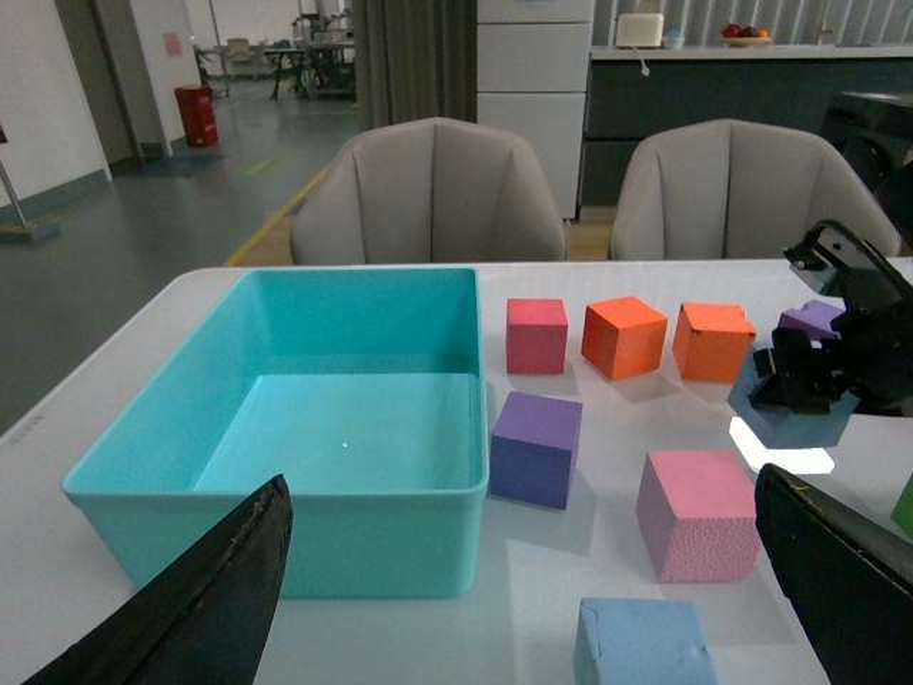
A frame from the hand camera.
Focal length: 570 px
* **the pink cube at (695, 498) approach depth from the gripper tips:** 174 millimetres.
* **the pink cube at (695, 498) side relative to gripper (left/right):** Right.
